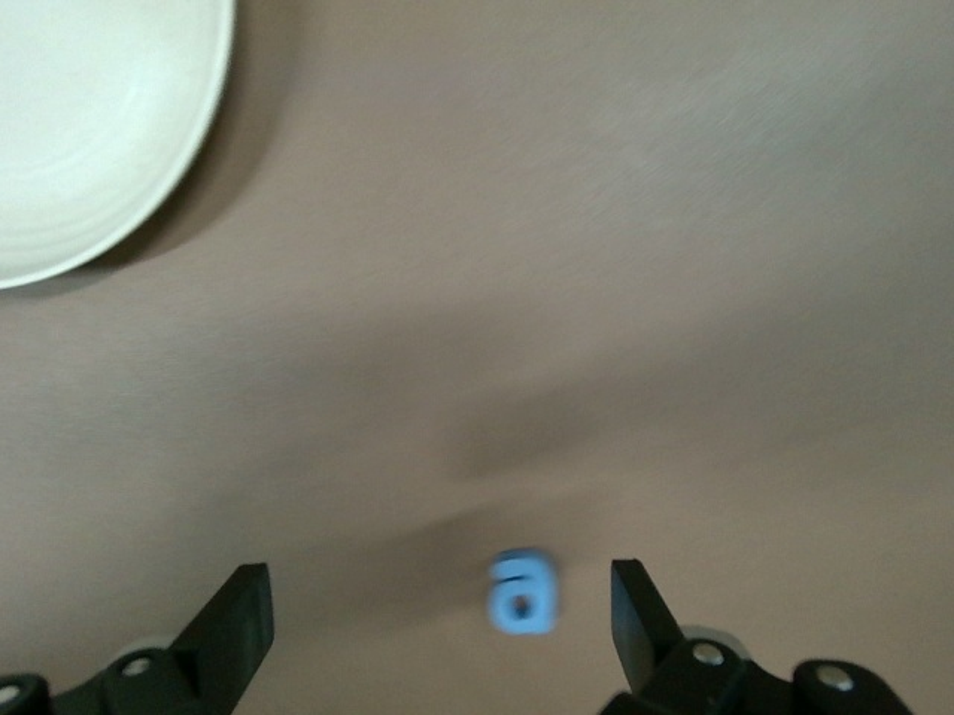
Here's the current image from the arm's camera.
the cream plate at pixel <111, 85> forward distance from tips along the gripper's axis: 5.6 cm
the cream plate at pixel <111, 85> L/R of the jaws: left
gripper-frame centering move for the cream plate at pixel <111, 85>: left 11.8 cm / up 15.1 cm
